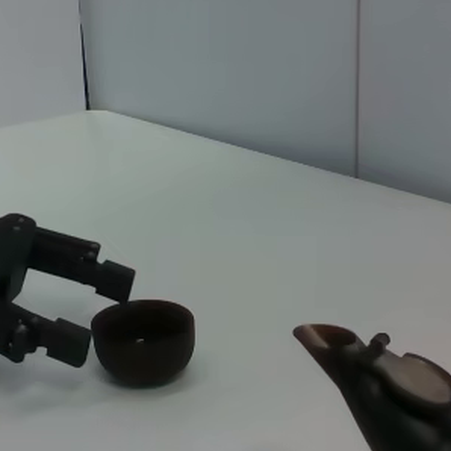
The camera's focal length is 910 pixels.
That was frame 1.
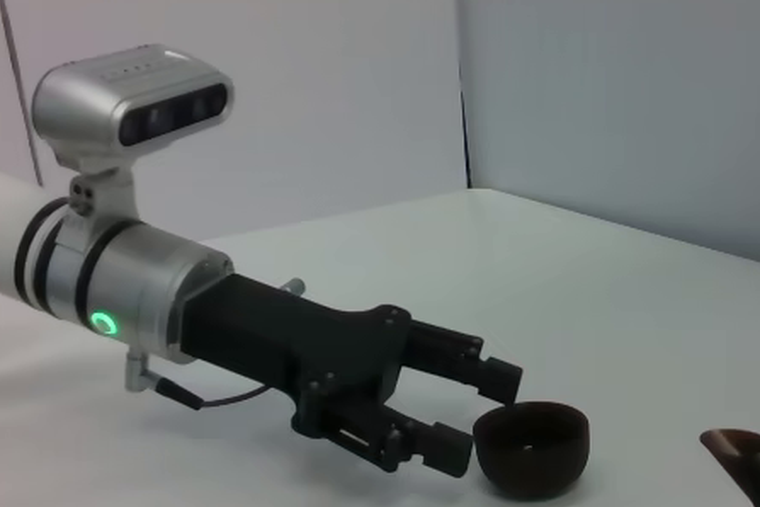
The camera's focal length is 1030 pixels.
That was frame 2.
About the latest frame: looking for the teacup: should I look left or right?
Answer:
right
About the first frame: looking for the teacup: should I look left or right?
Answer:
left
